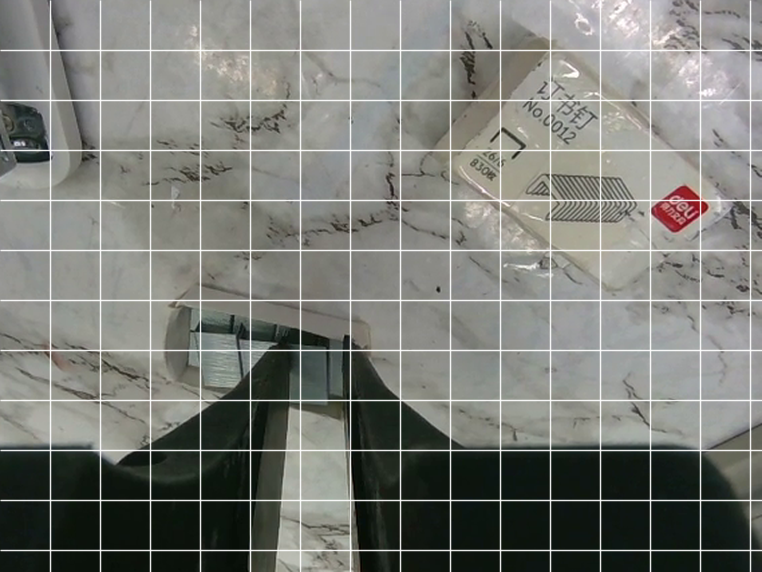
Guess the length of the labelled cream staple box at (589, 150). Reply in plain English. About 5.4 centimetres.
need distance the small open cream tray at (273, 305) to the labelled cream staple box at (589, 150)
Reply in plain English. ~9.2 centimetres
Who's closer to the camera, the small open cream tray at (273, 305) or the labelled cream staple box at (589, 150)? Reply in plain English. It looks like the labelled cream staple box is nearer.
